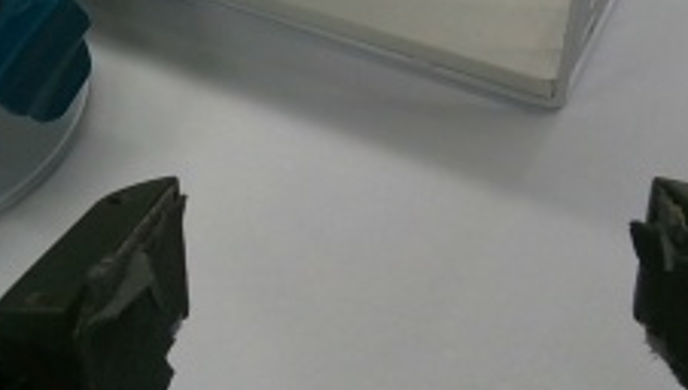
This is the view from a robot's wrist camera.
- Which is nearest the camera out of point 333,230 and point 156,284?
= point 156,284
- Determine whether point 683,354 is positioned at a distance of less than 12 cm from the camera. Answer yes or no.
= yes
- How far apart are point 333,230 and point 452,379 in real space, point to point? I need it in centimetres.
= 6.9
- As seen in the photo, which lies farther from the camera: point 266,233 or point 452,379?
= point 266,233
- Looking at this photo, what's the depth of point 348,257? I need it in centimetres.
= 23.8
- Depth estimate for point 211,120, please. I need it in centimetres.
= 28.3
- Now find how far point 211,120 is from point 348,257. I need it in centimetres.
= 9.1
